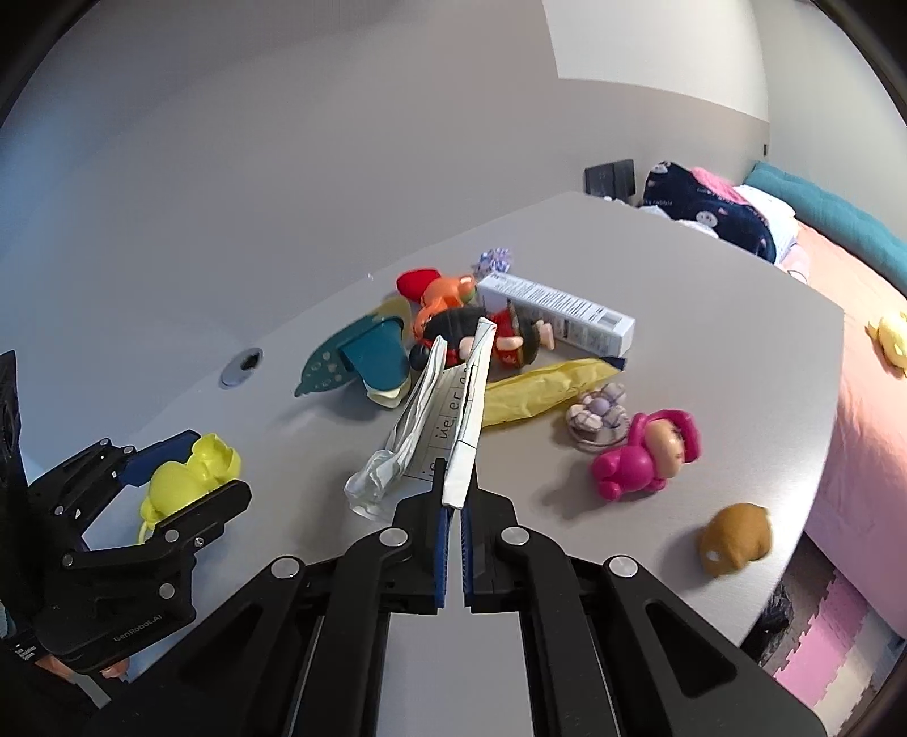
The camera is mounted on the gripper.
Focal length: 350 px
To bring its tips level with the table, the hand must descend 7.2 centimetres.
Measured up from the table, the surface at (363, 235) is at 5.5 centimetres.
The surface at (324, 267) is 4.0 centimetres above the table.
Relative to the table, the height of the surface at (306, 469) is 0.0 centimetres.
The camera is 18.9 centimetres above the table.
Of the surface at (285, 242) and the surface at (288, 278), the surface at (285, 242) is higher.
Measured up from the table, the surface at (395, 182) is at 10.4 centimetres.
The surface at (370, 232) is 5.5 centimetres above the table.
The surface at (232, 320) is 4.3 centimetres above the table.
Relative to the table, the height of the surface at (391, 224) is 5.2 centimetres.
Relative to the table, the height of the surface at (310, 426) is 0.0 centimetres.
